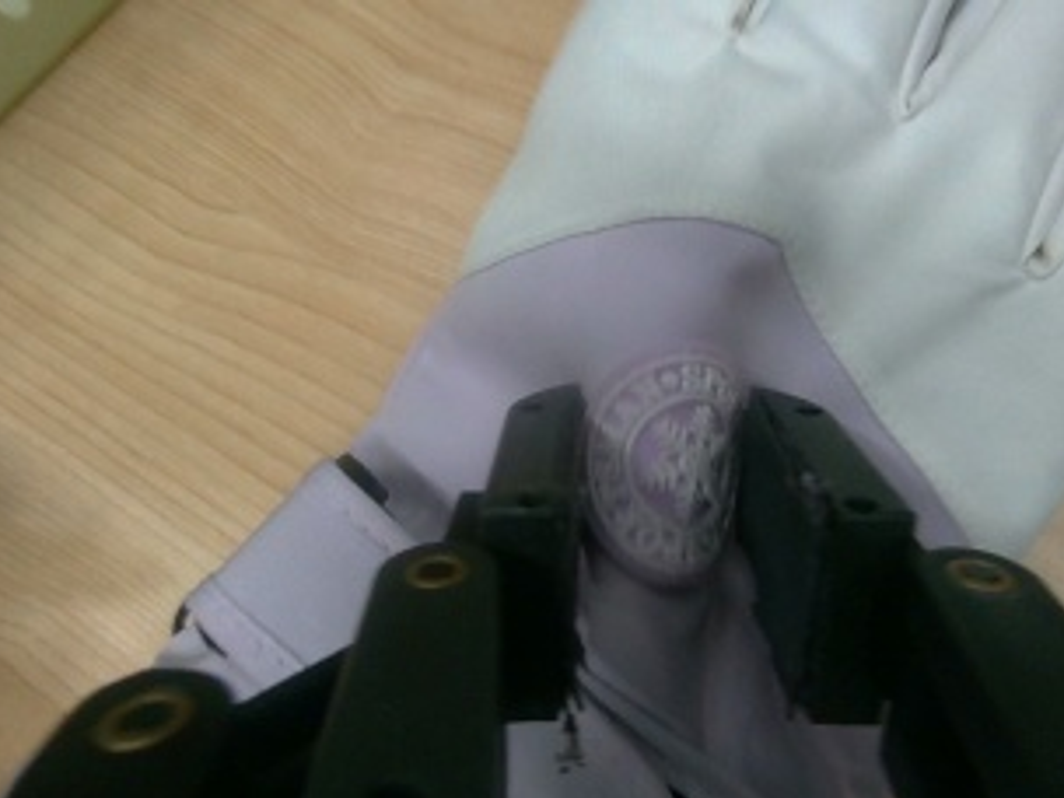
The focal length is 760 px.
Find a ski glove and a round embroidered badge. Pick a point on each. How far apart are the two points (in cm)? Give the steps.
Ski glove: at (827, 260), depth ≈ 10.4 cm
Round embroidered badge: at (659, 460), depth ≈ 9.2 cm
Offset in the image plane ≈ 3.6 cm
Depth offset = 10.4 − 9.2 = 1.2 cm
Total distance = √(offset in the image plane² + depth offset²) = √(3.6² + 1.2²) = 3.8 cm
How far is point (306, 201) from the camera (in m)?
0.209
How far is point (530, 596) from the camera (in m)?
0.072
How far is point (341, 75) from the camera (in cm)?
22.3
